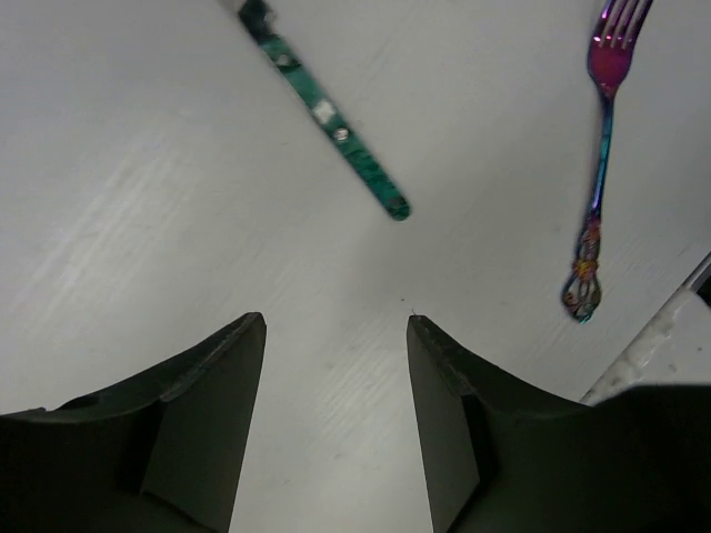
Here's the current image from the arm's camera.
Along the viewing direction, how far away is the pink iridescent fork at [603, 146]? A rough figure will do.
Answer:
Close to 248 mm.
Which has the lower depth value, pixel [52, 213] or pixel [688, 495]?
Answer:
Pixel [688, 495] is in front.
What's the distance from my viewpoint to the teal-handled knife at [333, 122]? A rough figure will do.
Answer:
Looks like 230 mm.
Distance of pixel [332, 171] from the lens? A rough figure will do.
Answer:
The depth is 236 mm.
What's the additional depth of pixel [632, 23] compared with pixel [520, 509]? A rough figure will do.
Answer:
About 176 mm.
